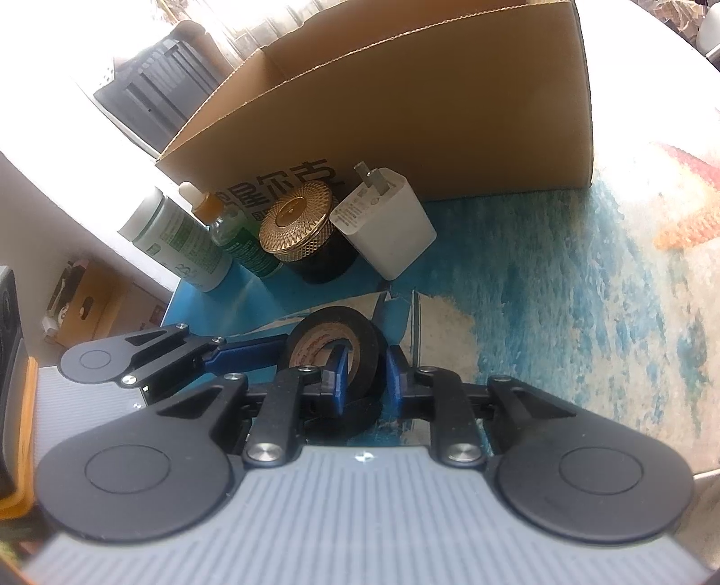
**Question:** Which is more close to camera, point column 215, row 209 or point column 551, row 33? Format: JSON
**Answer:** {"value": "point column 551, row 33"}

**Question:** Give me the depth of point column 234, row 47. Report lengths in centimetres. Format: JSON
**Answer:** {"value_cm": 170.4}

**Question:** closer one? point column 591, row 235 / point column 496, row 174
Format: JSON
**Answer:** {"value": "point column 591, row 235"}

